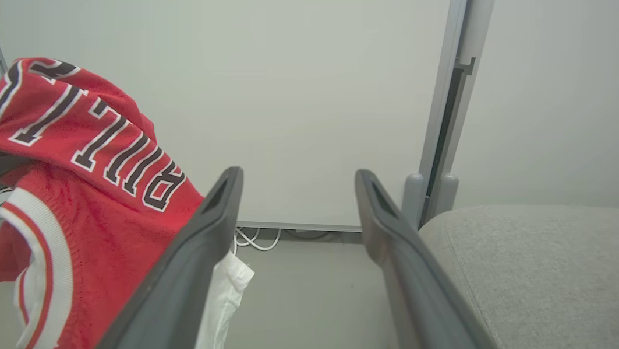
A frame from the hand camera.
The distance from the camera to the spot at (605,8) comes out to forty-seven centimetres.
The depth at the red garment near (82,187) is sixteen centimetres.
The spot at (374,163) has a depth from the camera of sixty-six centimetres.
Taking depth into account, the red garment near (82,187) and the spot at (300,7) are forty-nine centimetres apart.
